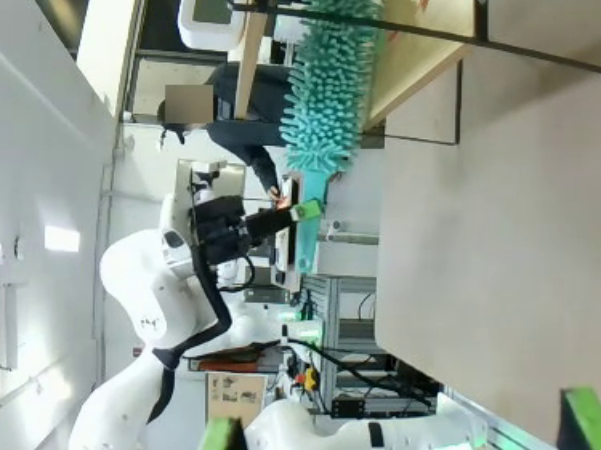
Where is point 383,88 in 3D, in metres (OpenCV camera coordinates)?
(0.100, -0.168, 0.690)

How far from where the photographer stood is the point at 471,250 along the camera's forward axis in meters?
0.779

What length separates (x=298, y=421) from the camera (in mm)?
1006

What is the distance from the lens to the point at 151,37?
5.426m

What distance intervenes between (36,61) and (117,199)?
218.3 centimetres

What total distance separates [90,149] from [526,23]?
4872mm

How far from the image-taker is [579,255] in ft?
1.715

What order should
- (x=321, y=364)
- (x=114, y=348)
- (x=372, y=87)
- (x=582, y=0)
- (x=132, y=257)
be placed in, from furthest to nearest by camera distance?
(x=114, y=348), (x=321, y=364), (x=132, y=257), (x=372, y=87), (x=582, y=0)

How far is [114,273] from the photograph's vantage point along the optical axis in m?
0.850

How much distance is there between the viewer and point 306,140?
0.751 m

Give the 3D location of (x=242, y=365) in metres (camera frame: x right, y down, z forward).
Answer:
(-0.356, 0.835, 3.365)

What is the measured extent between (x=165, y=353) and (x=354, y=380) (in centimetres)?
184.6

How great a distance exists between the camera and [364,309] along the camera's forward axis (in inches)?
119.95

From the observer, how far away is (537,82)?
62.1cm

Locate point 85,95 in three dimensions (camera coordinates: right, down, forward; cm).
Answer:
(-187.8, -110.9, 468.5)

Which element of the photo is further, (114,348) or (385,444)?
(114,348)

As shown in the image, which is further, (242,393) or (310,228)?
(242,393)

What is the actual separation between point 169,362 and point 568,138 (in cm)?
64.8

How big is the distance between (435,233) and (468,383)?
26.7cm

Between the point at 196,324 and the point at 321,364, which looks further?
the point at 321,364

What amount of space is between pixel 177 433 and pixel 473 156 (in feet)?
16.389

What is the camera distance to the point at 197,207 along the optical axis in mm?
807

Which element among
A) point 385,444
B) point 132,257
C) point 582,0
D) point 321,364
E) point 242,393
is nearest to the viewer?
point 582,0
